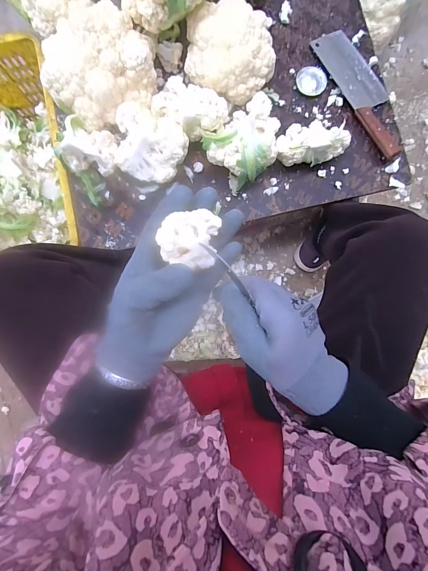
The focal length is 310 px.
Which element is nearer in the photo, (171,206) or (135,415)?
(171,206)

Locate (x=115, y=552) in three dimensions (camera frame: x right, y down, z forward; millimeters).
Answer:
(-59, 159, 185)

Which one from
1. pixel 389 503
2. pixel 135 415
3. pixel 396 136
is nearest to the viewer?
pixel 389 503

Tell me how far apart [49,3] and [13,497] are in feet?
2.65

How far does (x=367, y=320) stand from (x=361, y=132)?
1.523 feet

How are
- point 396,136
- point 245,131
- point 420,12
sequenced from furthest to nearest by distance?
1. point 420,12
2. point 396,136
3. point 245,131

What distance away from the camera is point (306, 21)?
697 mm

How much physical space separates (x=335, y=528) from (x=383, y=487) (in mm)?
44

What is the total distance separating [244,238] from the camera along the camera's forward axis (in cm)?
94.5

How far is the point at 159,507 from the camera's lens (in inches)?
8.63

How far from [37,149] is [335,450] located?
39.18 inches

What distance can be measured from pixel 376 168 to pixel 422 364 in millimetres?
419

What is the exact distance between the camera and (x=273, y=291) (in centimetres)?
28.6

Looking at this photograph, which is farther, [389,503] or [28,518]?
[28,518]

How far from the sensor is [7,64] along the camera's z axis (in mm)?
749

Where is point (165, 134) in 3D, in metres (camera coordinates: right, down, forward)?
(-0.090, -0.279, 0.573)

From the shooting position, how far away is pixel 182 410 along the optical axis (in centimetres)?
35.9

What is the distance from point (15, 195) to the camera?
798 mm

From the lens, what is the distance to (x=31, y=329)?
1.401 ft

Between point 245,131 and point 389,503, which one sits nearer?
point 389,503

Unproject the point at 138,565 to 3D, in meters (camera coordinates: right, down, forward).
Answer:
(-0.044, 0.165, 0.182)

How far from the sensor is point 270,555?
18.2 cm

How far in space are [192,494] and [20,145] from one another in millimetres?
975
